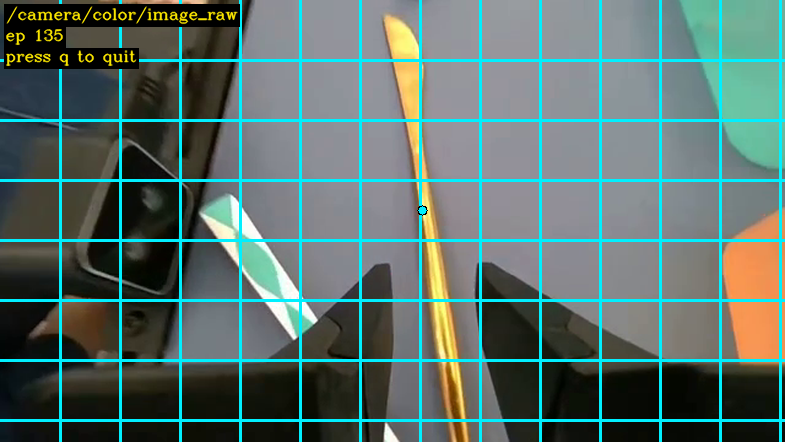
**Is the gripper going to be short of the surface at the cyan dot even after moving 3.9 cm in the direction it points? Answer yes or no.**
yes

